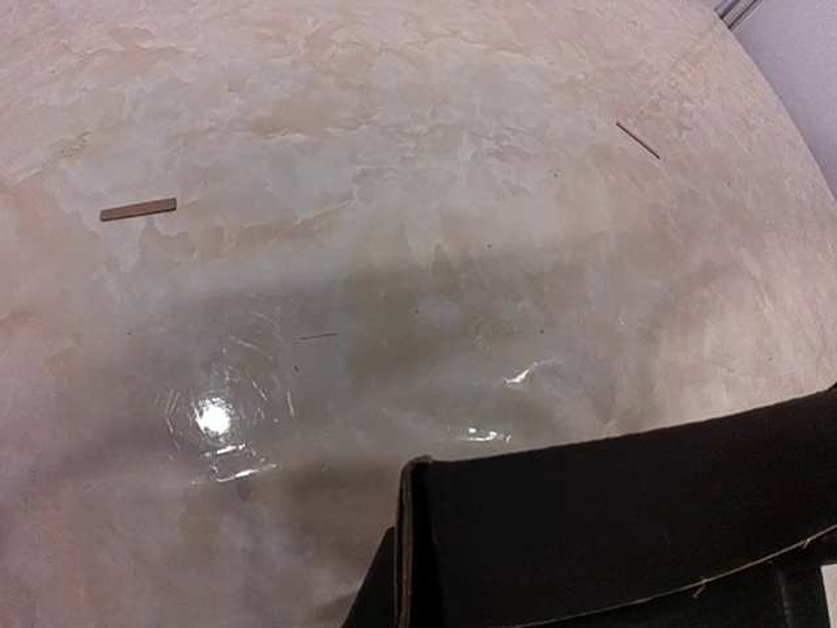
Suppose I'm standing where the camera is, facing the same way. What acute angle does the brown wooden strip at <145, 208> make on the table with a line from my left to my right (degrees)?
16
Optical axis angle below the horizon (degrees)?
64
